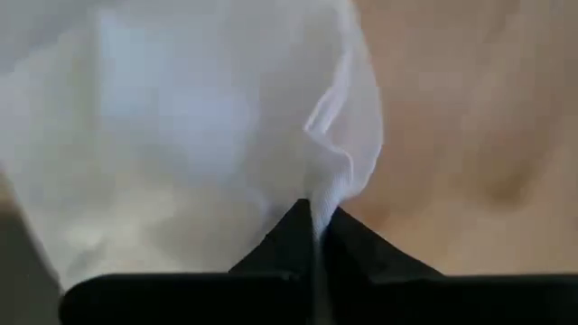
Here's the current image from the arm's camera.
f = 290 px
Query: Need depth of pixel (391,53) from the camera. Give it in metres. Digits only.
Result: 0.134
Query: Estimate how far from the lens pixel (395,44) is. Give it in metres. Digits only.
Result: 0.134
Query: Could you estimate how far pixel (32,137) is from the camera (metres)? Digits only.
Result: 0.152
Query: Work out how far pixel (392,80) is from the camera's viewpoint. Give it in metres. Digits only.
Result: 0.136
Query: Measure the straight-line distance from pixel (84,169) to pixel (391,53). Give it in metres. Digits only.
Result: 0.165
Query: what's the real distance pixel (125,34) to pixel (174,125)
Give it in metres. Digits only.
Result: 0.047
